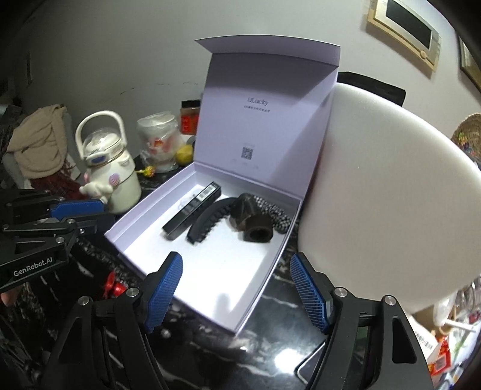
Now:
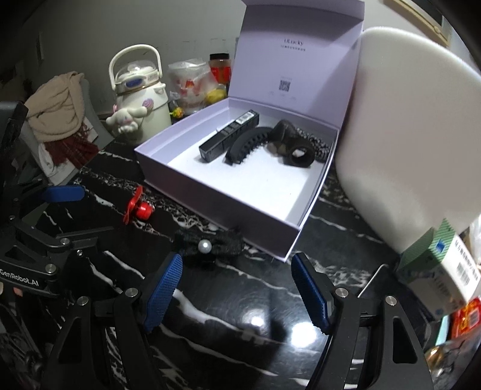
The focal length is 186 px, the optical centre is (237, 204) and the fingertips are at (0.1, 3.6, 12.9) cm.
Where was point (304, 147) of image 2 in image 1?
[260, 228]
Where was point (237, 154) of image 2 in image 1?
[197, 235]
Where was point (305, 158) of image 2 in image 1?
[264, 234]
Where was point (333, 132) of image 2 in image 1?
[295, 202]
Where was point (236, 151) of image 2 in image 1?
[196, 233]
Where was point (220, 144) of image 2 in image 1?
[182, 224]
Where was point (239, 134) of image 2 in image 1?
[200, 212]
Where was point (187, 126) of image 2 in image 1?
[151, 202]
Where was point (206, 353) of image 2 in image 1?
out of view
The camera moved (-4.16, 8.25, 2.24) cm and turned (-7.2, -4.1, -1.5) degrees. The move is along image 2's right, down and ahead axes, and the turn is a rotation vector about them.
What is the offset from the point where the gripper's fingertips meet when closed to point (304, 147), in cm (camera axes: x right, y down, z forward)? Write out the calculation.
Same point in image 1: (260, 228)
Lens distortion: too large to triangulate
Estimated depth ~ 24.4 cm
Right of the camera ~ 9.6 cm
Down from the camera ~ -8.2 cm
Offset = (right, down, depth) - fingertips = (9.6, -8.2, 24.4) - (0.1, 3.6, 12.9) = (9.5, -11.8, 11.5) cm
Would the fingertips close on that exact spot? no
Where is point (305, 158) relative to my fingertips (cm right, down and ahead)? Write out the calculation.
Same point in image 1: (264, 234)
Lens distortion: too large to triangulate
Estimated depth ~ 26.1 cm
Right of the camera ~ 10.4 cm
Down from the camera ~ -7.0 cm
Offset = (right, down, depth) - fingertips = (10.4, -7.0, 26.1) - (0.1, 3.6, 12.9) = (10.3, -10.6, 13.2) cm
Would the fingertips close on that exact spot? no
